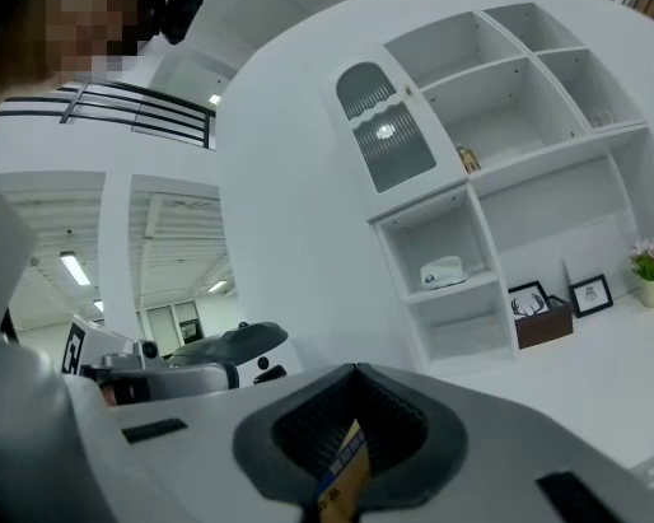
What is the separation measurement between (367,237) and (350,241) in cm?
8.7

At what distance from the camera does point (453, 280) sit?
1.453ft

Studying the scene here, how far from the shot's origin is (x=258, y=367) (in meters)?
0.714

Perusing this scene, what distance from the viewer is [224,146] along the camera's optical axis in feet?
5.556

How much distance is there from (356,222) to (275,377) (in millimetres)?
769

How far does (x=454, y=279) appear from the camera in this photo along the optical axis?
1.448ft

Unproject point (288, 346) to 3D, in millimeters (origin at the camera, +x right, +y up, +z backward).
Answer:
(-200, -417, -903)

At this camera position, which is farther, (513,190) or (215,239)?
(215,239)

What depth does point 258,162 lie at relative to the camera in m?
1.319

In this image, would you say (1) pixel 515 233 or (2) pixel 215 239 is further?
(2) pixel 215 239

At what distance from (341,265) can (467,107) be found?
2.777 ft

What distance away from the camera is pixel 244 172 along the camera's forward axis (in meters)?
1.440

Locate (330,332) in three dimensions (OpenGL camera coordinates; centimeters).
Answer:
(1.1, -38.2, -99.4)

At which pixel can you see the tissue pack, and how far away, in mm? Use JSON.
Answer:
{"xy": [442, 272], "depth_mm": 470}

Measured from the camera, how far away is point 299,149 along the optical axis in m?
1.072

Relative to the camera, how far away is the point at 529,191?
1.412 ft

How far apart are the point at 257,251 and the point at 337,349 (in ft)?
2.807
